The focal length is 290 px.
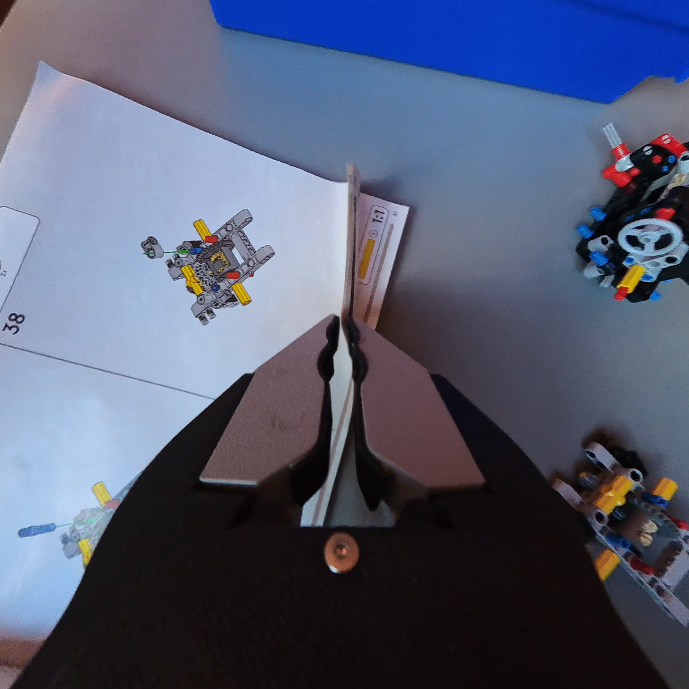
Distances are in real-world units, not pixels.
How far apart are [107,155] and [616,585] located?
0.373 m

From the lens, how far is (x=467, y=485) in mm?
64

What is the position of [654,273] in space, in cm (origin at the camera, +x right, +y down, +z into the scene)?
(18.3, -4.2, 17.4)

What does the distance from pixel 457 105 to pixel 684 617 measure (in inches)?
12.50

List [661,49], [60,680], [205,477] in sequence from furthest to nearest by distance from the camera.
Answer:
[661,49], [205,477], [60,680]

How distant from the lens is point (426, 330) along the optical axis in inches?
6.84

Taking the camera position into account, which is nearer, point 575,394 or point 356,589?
point 356,589

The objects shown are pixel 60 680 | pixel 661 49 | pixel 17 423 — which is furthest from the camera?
pixel 661 49

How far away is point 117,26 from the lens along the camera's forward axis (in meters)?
0.160

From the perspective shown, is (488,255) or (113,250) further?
(488,255)

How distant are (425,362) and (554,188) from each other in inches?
5.90

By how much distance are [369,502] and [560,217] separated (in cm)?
21.6

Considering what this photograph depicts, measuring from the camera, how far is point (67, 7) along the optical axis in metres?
0.156

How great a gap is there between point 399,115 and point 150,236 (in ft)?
0.530

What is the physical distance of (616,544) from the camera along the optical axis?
157 mm

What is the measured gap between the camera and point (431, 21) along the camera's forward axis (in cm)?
16.0

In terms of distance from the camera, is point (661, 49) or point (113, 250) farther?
point (661, 49)

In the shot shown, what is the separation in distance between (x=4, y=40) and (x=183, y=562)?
0.849 ft

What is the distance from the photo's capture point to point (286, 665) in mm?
39

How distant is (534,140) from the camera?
0.649 feet

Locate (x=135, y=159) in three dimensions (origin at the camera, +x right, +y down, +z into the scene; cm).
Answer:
(-10.6, -9.4, 15.1)

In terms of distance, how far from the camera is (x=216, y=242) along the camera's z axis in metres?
0.154

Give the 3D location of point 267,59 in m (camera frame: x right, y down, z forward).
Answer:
(-0.045, -0.165, 0.172)
